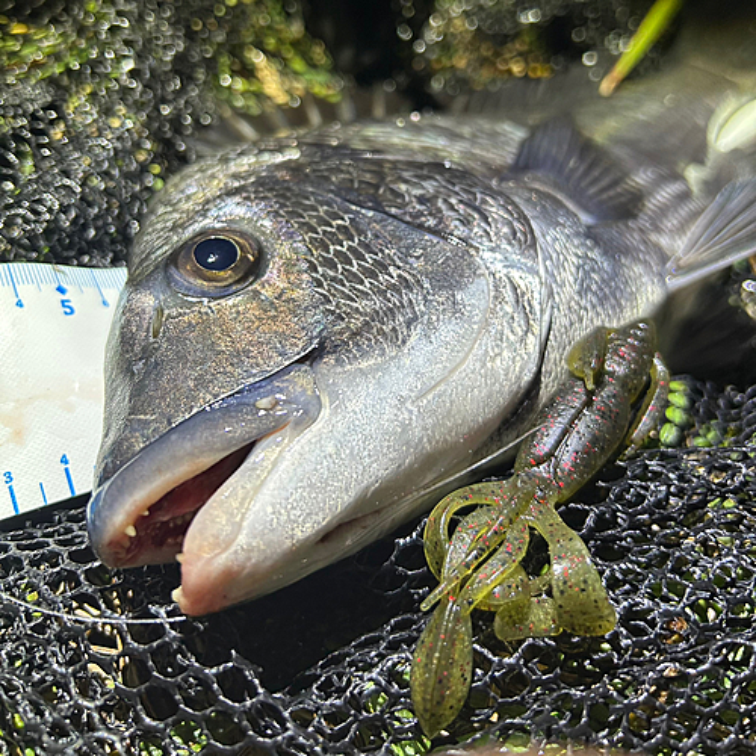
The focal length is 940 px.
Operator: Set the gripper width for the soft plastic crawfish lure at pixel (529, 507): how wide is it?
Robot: 32 mm
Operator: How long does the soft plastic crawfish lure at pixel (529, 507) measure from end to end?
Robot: 76 mm
